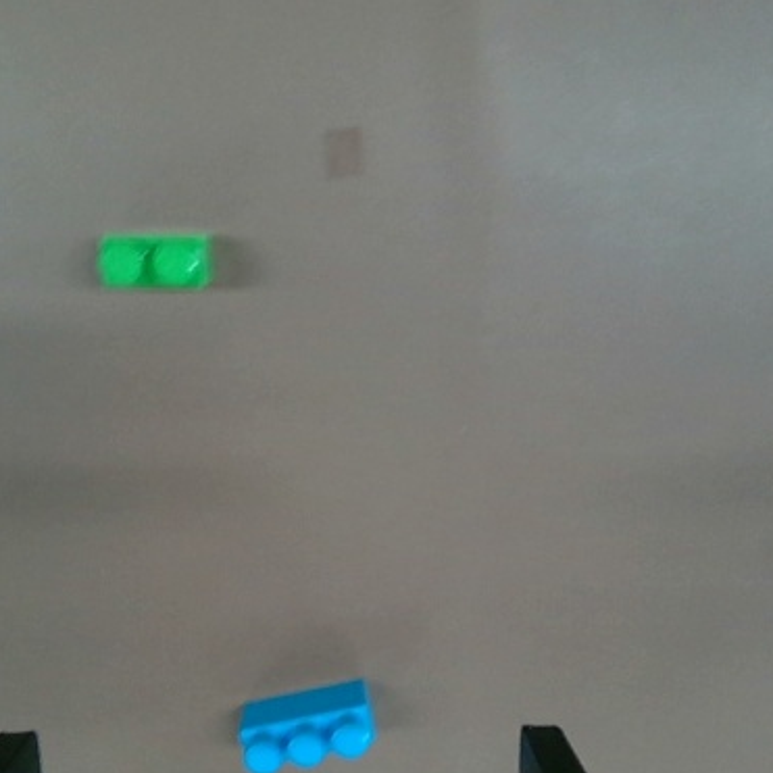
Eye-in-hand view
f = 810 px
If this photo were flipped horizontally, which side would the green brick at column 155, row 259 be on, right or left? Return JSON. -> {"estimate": "right"}
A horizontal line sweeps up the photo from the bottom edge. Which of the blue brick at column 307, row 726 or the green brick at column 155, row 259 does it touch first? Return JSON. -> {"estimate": "the blue brick"}
